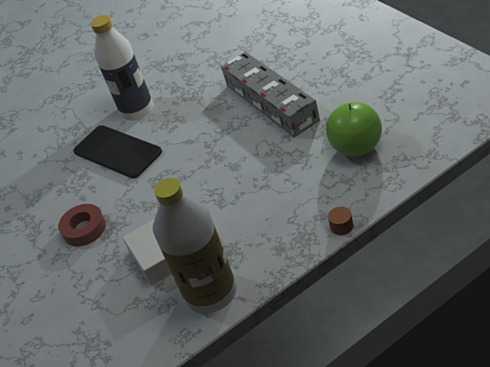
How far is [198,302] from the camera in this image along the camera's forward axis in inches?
38.67

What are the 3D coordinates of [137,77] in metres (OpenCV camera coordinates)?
(-0.168, -0.165, 1.262)

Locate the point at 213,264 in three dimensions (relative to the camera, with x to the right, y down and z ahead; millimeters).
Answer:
(-36, 95, 947)

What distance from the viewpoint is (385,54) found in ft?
4.189

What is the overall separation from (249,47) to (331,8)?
0.523 ft

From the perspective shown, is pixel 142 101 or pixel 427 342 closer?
pixel 427 342

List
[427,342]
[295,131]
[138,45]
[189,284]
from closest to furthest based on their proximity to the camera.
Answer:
[427,342] < [189,284] < [295,131] < [138,45]

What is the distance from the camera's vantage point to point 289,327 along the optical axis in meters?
2.087

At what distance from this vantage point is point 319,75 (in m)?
1.278

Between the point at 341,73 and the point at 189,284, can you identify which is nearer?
the point at 189,284

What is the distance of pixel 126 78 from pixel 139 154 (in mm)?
123

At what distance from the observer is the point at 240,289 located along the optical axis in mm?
1012

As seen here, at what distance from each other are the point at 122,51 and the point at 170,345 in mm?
476

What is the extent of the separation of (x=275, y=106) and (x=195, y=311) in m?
0.342

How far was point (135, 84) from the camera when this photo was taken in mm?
1262

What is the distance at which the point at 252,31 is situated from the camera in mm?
1405

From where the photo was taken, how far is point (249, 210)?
1.104 meters
